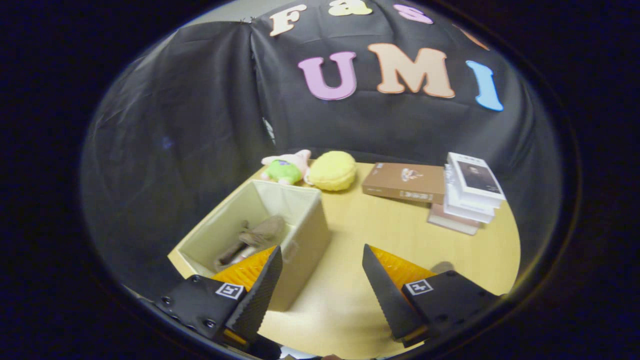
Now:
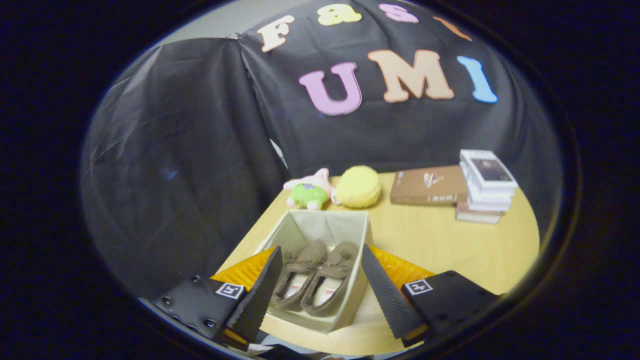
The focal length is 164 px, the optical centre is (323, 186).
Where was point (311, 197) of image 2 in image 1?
[284, 173]
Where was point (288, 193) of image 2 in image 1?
[264, 167]
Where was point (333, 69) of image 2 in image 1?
[332, 56]
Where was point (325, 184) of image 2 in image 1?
[301, 163]
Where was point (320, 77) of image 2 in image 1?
[318, 62]
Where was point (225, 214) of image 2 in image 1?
[204, 185]
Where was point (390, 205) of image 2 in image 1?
[361, 194]
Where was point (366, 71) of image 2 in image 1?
[364, 61]
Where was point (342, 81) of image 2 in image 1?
[338, 68]
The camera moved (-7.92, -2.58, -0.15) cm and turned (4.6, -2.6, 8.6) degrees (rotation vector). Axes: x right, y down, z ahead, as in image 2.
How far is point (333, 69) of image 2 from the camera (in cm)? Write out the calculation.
Same point in image 1: (332, 56)
Lens distortion: too large to triangulate
Estimated depth ≈ 63.6 cm
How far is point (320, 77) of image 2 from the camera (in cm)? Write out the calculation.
Same point in image 1: (318, 62)
Lens distortion: too large to triangulate
Estimated depth ≈ 69.0 cm
